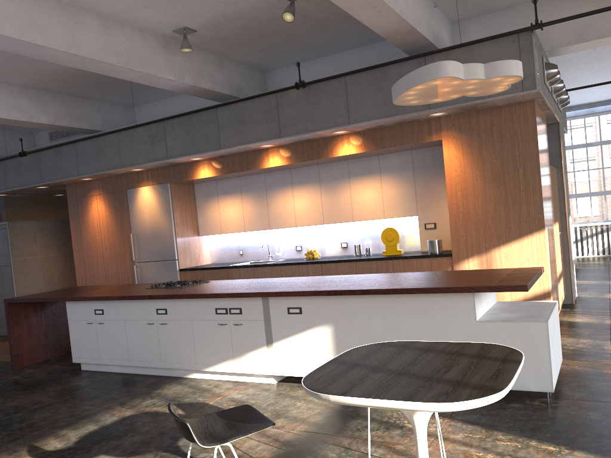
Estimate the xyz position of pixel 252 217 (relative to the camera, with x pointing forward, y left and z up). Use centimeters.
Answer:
(848, 122, 36)

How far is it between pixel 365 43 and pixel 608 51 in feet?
14.8

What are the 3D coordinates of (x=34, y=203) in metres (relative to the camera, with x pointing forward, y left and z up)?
(10.53, 5.84, 0.74)

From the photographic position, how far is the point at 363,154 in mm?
7175

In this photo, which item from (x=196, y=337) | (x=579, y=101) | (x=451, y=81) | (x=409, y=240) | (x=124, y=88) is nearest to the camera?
(x=451, y=81)

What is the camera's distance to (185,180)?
8382 millimetres

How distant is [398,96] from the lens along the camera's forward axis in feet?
15.9

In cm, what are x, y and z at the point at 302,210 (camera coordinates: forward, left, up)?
(804, 39, 46)

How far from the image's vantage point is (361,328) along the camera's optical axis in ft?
15.6

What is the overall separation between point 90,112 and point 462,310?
7203 millimetres

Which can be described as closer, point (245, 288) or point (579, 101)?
point (245, 288)

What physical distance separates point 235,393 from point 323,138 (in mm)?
3613

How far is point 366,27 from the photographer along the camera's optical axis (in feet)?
21.9

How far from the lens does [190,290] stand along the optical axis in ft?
19.2

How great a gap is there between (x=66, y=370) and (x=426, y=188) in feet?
17.3

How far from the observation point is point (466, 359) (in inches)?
87.0

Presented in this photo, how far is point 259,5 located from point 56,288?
25.1 feet

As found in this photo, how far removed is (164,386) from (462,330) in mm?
3210

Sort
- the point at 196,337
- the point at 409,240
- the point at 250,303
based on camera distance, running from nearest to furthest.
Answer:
1. the point at 250,303
2. the point at 196,337
3. the point at 409,240

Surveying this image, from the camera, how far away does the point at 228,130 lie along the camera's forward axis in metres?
7.29

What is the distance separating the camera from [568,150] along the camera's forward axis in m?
14.2

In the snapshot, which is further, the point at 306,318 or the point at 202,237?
the point at 202,237

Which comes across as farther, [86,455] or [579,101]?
[579,101]
